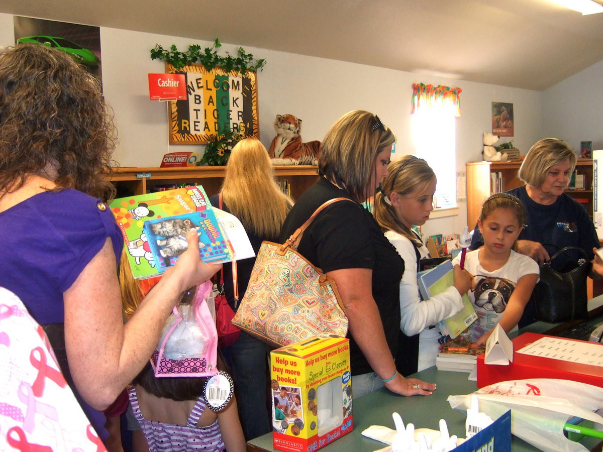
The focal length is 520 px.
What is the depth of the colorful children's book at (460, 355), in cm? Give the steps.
Endpoints: (439, 352), (484, 352)
Actual size ~ 14.1 cm
Size in the image = 484 - 439 = 45 px
Depth = focal length * actual size / size in the image = 520 * 14.1 / 45 = 162.9 cm
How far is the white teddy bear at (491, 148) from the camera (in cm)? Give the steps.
Endpoints: (491, 132), (491, 161)
Actual size ~ 34.6 cm
Size in the image = 161 - 132 = 29 px
Depth = focal length * actual size / size in the image = 520 * 34.6 / 29 = 620.4 cm
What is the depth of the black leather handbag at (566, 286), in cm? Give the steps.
Endpoints: (563, 247), (563, 322)
Actual size ~ 28.8 cm
Size in the image = 322 - 247 = 75 px
Depth = focal length * actual size / size in the image = 520 * 28.8 / 75 = 199.7 cm
